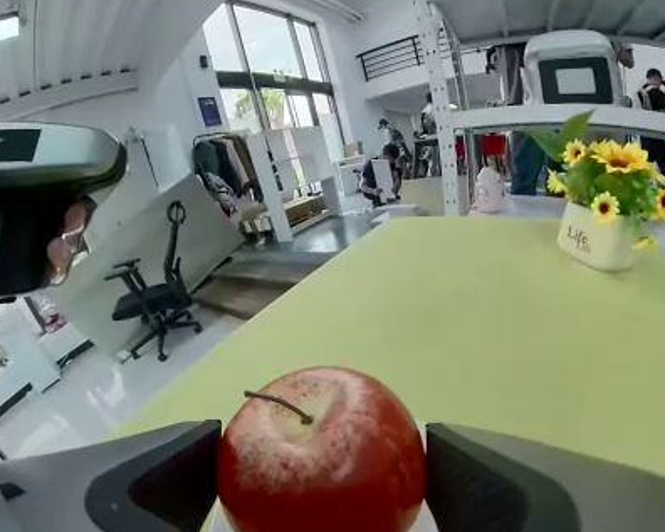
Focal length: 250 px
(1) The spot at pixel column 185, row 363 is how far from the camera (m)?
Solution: 1.662 metres
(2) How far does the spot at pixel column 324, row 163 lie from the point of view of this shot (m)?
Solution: 3.084 metres
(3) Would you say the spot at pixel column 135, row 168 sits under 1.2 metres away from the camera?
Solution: no
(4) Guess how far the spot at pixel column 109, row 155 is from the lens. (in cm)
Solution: 10.7 centimetres
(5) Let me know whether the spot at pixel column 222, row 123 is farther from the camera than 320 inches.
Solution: no
